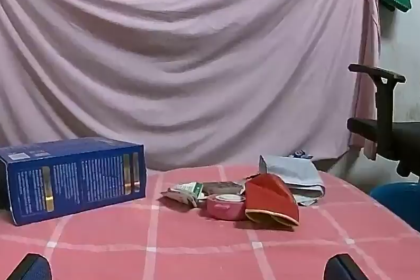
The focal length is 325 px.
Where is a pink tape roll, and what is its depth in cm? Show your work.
Position in the image: (225, 205)
Edge pixels: (205, 207), (245, 207)
Apparent span = 245 - 205 = 40 px
Real span ~ 4.6 cm
Depth = focal length * real span / apparent span = 325 * 4.6 / 40 = 37.4 cm
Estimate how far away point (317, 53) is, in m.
1.212
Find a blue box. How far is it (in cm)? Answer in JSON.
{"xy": [69, 186], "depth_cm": 35.8}
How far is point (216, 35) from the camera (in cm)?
115.8
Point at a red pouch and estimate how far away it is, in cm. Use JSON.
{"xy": [271, 202], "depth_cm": 34.5}
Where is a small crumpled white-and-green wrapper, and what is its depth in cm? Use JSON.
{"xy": [183, 192], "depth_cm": 40.6}
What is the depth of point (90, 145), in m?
0.415
